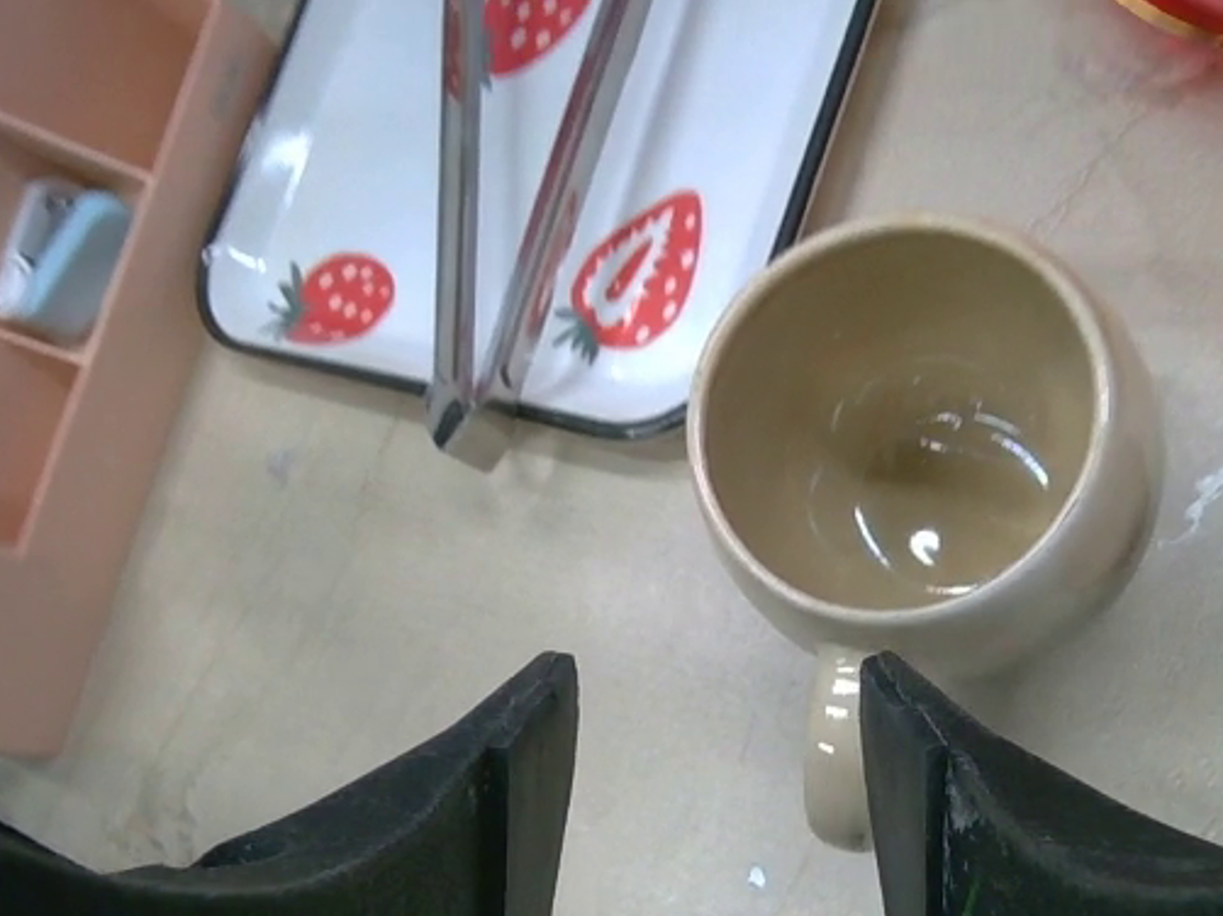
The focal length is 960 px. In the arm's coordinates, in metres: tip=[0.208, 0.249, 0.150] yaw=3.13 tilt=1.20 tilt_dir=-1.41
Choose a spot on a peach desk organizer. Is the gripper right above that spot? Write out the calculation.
Peach desk organizer: pixel (115, 84)
Where the gripper would land: (819, 710)
Error right in the picture ≈ -0.324 m
Error up in the picture ≈ 0.294 m
Picture right, in the arm's axes = (cos(yaw), sin(yaw)) = (cos(3.13), sin(3.13)) = (-1.000, 0.012)
Picture up, in the arm's axes = (-sin(yaw), cos(yaw)) = (-0.012, -1.000)
Move = error right × picture right + error up × picture up = -0.324 × (-1.000, 0.012) + 0.294 × (-0.012, -1.000) = (0.320, -0.298) m
Target = tip + move = (0.208, 0.249) + (0.320, -0.298) = (0.528, -0.049) m
Distance to move = √(0.320² + (-0.298)²) = 0.437 m
Lined up (within 0.02 m)? 0.437 ≥ 0.02, so no
